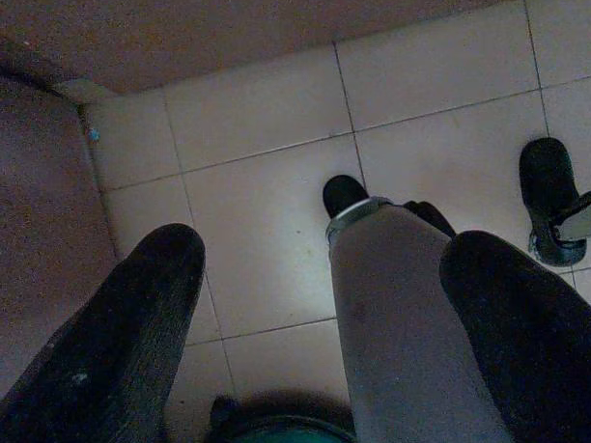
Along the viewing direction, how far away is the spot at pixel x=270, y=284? 62.1 cm.
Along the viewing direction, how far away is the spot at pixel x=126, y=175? 61.3 cm.
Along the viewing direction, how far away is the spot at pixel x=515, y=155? 56.7 cm.
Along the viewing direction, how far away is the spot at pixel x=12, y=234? 40.3 cm.
